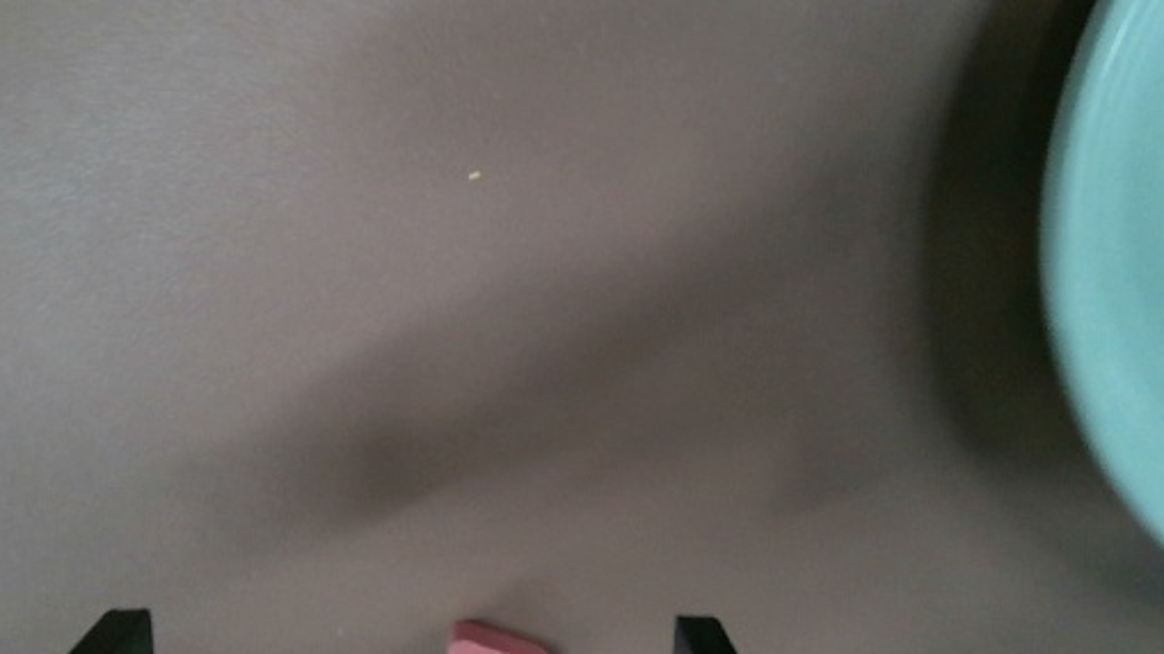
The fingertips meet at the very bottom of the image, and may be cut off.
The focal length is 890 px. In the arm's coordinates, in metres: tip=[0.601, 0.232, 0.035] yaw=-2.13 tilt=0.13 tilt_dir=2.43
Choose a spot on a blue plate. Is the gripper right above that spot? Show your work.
Blue plate: pixel (1126, 161)
Where the gripper would land: (433, 534)
Gap right in the picture ≈ 0.138 m
Gap up in the picture ≈ 0.084 m
Picture right, in the arm's axes = (cos(yaw), sin(yaw)) = (cos(-2.13), sin(-2.13)) = (-0.531, -0.848)
Picture up, in the arm's axes = (-sin(yaw), cos(yaw)) = (0.848, -0.531)
Move = gap right * picture right + gap up * picture up = 0.138 * (-0.531, -0.848) + 0.084 * (0.848, -0.531) = (-0.002, -0.162) m
Target = tip + move = (0.601, 0.232) + (-0.002, -0.162) = (0.599, 0.070) m
Distance to move = sqrt((-0.002)^2 + (-0.162)^2) = 0.162 m
Lined up (within 0.02 m)? 0.162 >= 0.02, so no
